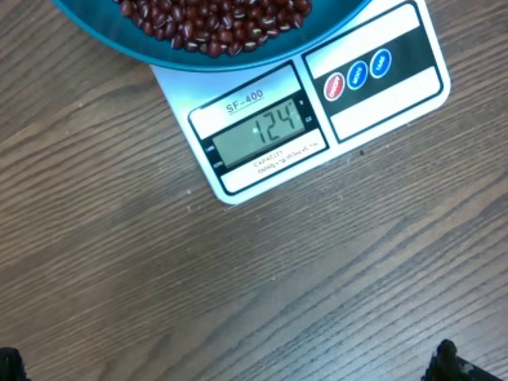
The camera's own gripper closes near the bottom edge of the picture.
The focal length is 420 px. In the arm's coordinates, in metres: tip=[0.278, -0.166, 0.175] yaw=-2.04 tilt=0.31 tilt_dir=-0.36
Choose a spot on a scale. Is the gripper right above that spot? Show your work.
Scale: at (275, 118)
Where the gripper would land: (240, 235)
Offset right in the picture ≈ 0.020 m
Offset up in the picture ≈ 0.074 m
Picture right, in the arm's axes = (cos(yaw), sin(yaw)) = (cos(-2.04), sin(-2.04)) = (-0.452, -0.892)
Picture up, in the arm's axes = (-sin(yaw), cos(yaw)) = (0.892, -0.452)
Move = offset right × picture right + offset up × picture up = 0.020 × (-0.452, -0.892) + 0.074 × (0.892, -0.452) = (0.057, -0.051) m
New position = tip + move = (0.278, -0.166) + (0.057, -0.051) = (0.335, -0.217) m
Length of the move = √(0.057² + (-0.051)²) = 0.076 m
Lined up (within 0.02 m)? 0.076 ≥ 0.02, so no
